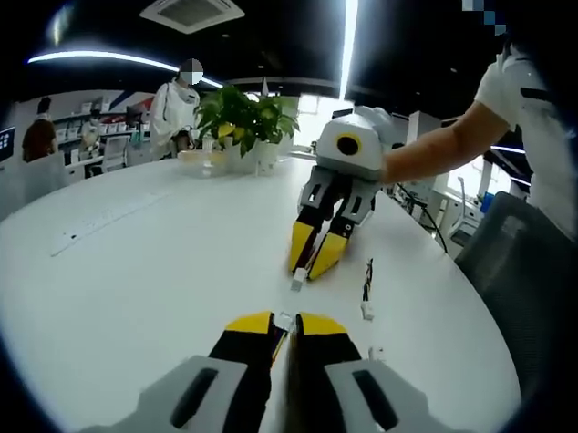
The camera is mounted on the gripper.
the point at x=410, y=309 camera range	15 cm
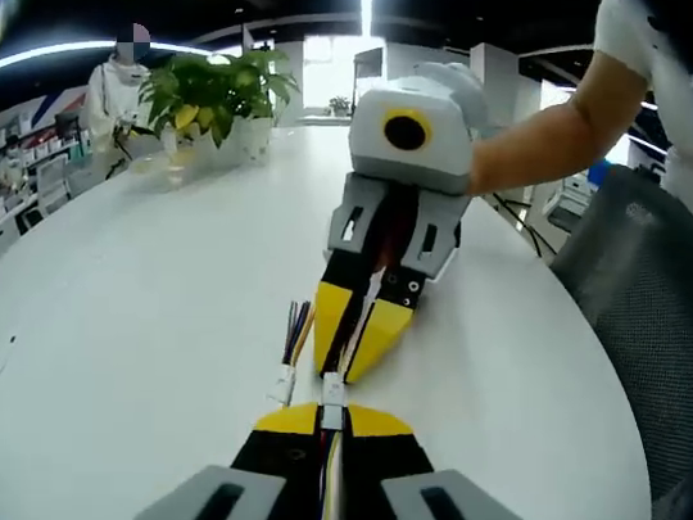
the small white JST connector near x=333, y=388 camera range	13 cm
